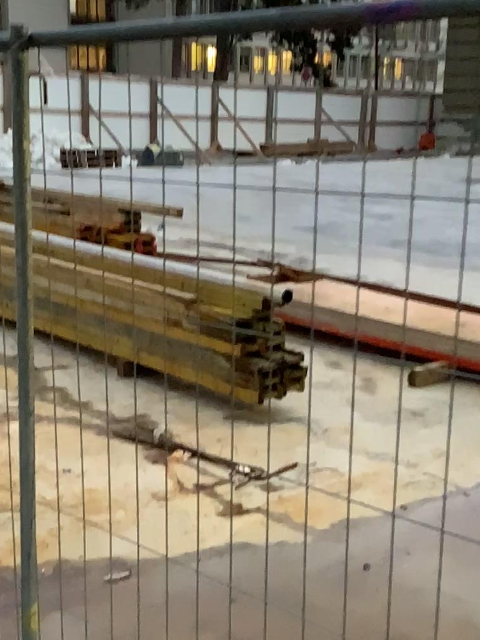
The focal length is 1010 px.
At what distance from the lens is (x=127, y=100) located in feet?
7.34

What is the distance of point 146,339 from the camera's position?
2.32 meters

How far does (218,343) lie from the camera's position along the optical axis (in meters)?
2.17

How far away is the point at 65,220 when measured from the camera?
7.90 ft

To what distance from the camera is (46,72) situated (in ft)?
7.83

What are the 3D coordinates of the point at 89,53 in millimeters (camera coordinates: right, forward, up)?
(-338, 2307, 596)

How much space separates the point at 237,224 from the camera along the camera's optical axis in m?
2.05

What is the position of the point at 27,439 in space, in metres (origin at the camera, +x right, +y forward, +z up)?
(-0.55, 2.58, -0.31)

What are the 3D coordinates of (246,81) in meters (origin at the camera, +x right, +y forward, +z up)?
(0.01, 1.99, 0.46)

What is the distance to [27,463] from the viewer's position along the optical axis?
2.60 meters

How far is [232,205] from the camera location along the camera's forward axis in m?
2.06

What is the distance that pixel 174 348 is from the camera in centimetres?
227
